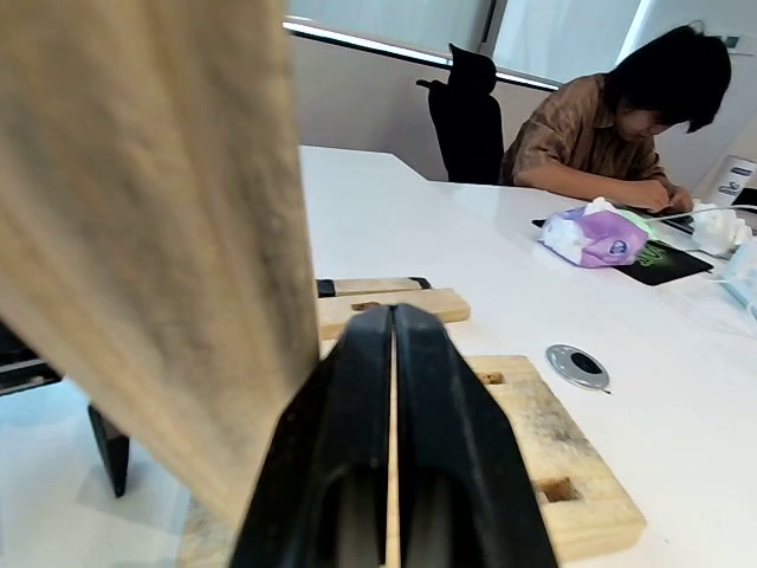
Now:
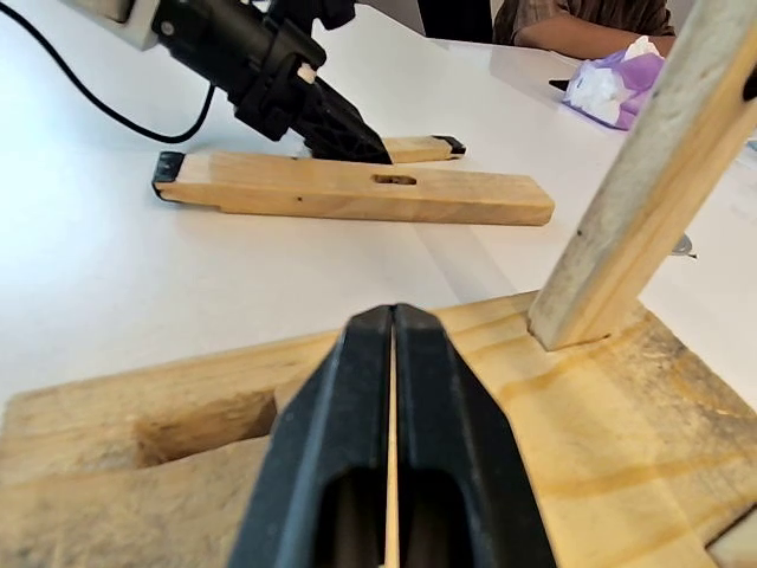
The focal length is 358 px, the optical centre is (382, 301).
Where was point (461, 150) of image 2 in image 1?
[428, 287]
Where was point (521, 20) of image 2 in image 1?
[518, 166]
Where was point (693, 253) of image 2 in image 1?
[608, 390]
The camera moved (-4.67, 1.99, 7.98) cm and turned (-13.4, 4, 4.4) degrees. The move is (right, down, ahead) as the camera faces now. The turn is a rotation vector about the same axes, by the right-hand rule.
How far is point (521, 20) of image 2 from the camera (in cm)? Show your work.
Same point in image 1: (518, 166)
Lens distortion: small
Corrected for the turn = (518, 166) rotated by (13.4, -4, -4.4) degrees = (491, 53)
Parallax in y = 53 - 20 = 33 px
Pixels from centre = 53 - 301 = -248 px
Depth = (focal length * move down - pixels from centre * move ahead) / parallax = (358 * 1.99 - (-248) * 7.98) / 33 = (712.42 - (-1979.04)) / 33 = 2691.46 / 33 = 81.6 cm
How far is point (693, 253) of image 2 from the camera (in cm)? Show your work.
Same point in image 1: (608, 390)
Lens distortion: small
Corrected for the turn = (608, 390) rotated by (13.4, -4, -4.4) degrees = (572, 287)
Parallax in x = 572 - 693 = -121 px
Pixels from centre = 572 - 382 = 190 px
Depth = (focal length * move right - pixels from centre * move ahead) / parallax = (358 * (-4.67) - 190 * 7.98) / (-121) = (-1671.86 - 1516.2) / (-121) = -3188.06 / (-121) = 26.3 cm
